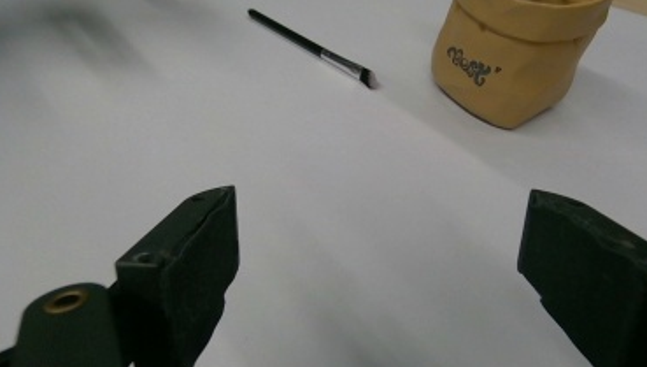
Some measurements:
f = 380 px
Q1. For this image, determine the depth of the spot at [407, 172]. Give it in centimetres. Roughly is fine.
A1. 21 centimetres.

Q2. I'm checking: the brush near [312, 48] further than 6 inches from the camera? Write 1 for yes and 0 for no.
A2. 1

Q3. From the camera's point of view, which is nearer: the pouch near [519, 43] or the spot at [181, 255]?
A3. The spot at [181, 255].

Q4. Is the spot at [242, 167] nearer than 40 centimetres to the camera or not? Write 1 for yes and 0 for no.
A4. 1

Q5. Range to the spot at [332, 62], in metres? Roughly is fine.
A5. 0.28 metres.

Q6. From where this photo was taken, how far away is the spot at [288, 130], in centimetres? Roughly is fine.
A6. 24 centimetres.

